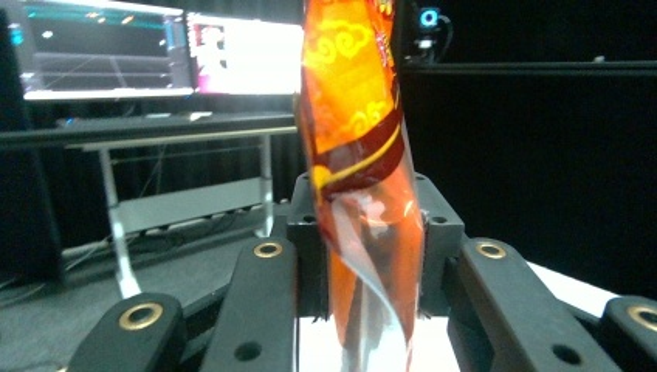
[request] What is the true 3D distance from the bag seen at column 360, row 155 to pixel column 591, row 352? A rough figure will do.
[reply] 5 cm
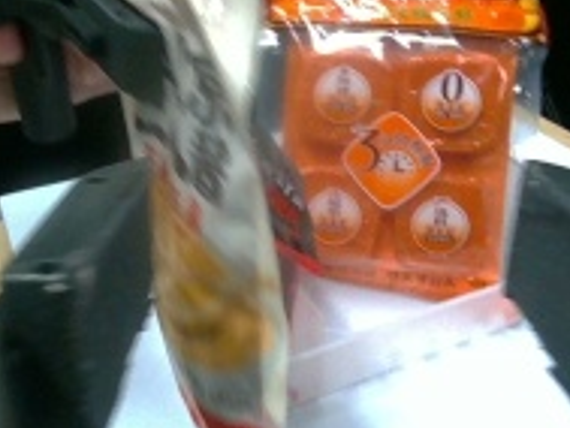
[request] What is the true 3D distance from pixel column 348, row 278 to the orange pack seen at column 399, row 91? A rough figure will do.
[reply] 13 cm
